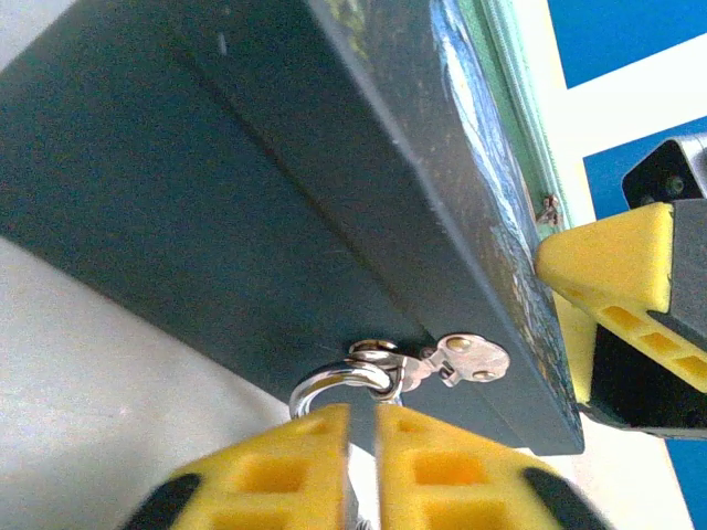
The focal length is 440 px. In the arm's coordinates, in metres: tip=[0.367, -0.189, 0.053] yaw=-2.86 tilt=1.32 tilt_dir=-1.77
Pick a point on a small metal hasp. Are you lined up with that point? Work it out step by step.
Small metal hasp: pixel (470, 359)
Going straight down, the gripper lands at: (230, 444)
Error right in the image ≈ 0.003 m
Error up in the image ≈ 0.012 m
Image right, in the arm's axes = (cos(yaw), sin(yaw)) = (cos(-2.86), sin(-2.86)) = (-0.961, -0.278)
Image up, in the arm's axes = (-sin(yaw), cos(yaw)) = (0.278, -0.961)
Move = error right · image right + error up · image up = 0.003 · (-0.961, -0.278) + 0.012 · (0.278, -0.961) = (0.000, -0.012) m
New position = tip + move = (0.367, -0.189) + (0.000, -0.012) = (0.367, -0.201) m
Length of the move = √(0.000² + (-0.012)²) = 0.012 m
Lined up (within 0.02 m)? 0.012 < 0.02, so yes
